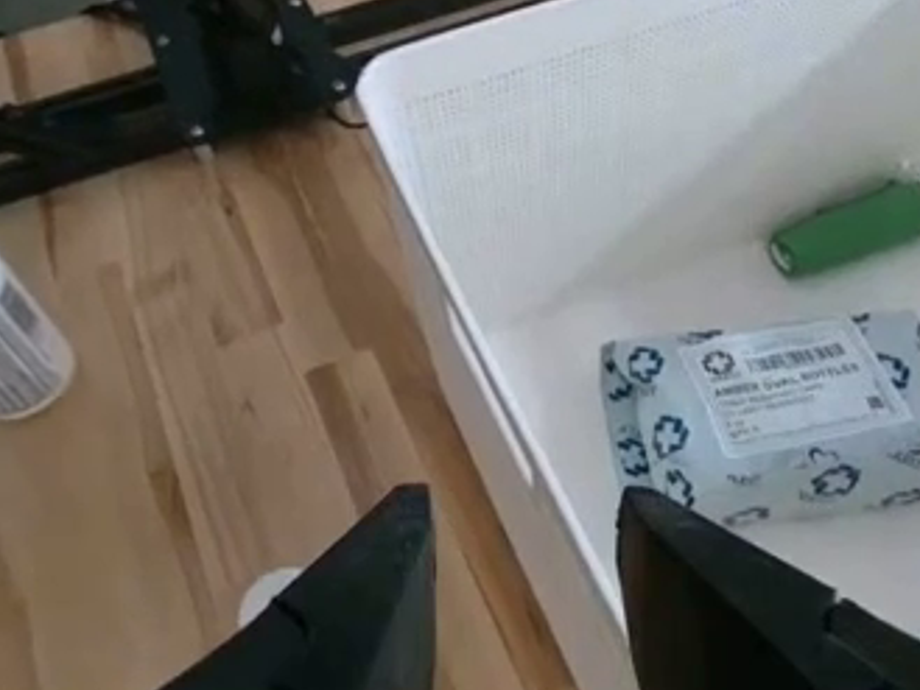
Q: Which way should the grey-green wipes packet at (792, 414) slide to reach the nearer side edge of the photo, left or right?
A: right
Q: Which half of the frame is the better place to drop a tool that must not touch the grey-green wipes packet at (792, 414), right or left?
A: left
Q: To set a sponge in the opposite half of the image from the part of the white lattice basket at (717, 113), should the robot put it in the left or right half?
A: left
